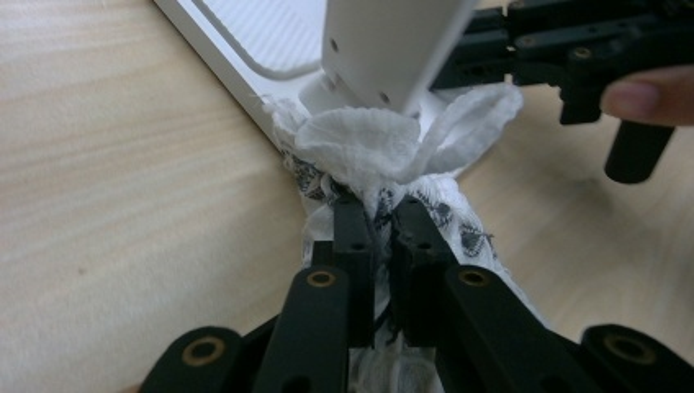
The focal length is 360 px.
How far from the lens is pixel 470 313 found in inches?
2.29

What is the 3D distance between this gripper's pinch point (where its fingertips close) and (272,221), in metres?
0.043

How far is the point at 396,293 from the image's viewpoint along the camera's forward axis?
0.084m

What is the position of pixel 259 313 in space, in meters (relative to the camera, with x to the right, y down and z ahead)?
(-0.029, 0.038, 0.117)

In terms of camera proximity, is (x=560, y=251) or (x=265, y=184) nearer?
(x=265, y=184)

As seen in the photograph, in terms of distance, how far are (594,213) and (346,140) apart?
0.619ft

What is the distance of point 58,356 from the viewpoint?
0.306 ft

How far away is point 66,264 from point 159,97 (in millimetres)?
71

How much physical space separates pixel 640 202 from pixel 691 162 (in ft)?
0.378

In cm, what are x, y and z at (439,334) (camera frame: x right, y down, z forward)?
(2.0, 2.9, 7.5)

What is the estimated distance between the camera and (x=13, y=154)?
0.112 metres

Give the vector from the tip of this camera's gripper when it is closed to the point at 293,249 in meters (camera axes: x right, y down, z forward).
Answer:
(-0.029, 0.012, 0.018)

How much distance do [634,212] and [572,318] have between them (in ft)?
0.373

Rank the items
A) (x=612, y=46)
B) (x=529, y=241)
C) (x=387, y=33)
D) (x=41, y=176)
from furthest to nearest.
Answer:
(x=529, y=241) > (x=612, y=46) > (x=41, y=176) > (x=387, y=33)

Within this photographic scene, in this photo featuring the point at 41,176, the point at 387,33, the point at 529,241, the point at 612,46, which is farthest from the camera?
the point at 529,241

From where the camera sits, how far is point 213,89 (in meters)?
0.152

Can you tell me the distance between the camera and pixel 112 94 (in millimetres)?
134

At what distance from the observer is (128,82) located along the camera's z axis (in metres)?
0.139

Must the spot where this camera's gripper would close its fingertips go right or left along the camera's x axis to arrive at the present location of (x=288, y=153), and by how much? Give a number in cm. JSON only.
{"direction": "left", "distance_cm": 3.1}

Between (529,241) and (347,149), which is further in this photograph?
(529,241)

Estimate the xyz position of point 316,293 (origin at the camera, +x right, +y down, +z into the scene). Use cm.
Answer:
(-0.5, 1.8, 6.4)

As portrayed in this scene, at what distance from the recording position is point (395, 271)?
86mm

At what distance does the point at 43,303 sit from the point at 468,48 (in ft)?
0.594

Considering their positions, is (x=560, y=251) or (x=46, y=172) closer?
(x=46, y=172)

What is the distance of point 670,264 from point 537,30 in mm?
167

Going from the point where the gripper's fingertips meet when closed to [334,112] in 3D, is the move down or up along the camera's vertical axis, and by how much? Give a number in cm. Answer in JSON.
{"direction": "up", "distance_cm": 3.1}

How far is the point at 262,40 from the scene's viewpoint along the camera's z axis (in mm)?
147
